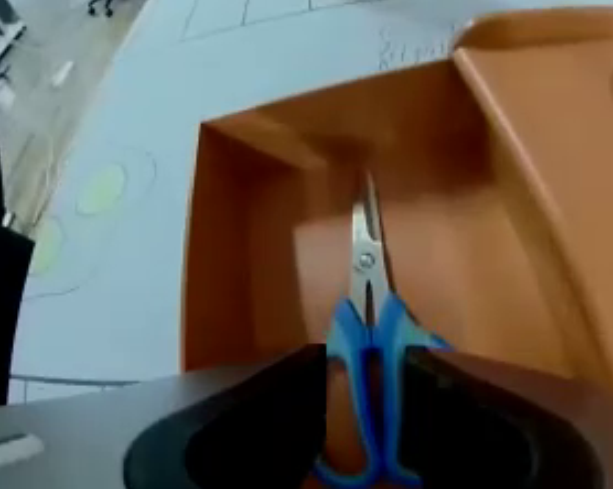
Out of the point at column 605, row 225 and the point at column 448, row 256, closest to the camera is the point at column 605, row 225.
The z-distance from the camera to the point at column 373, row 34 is 0.23 meters.
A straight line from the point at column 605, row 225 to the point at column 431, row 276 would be 0.08 meters long.
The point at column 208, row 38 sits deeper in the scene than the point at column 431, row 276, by 0.14 meters.
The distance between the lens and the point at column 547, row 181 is 0.09 meters.
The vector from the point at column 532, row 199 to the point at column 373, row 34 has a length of 0.21 meters.
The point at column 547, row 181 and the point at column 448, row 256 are 0.06 meters apart.
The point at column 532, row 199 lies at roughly 0.09 meters from the camera.
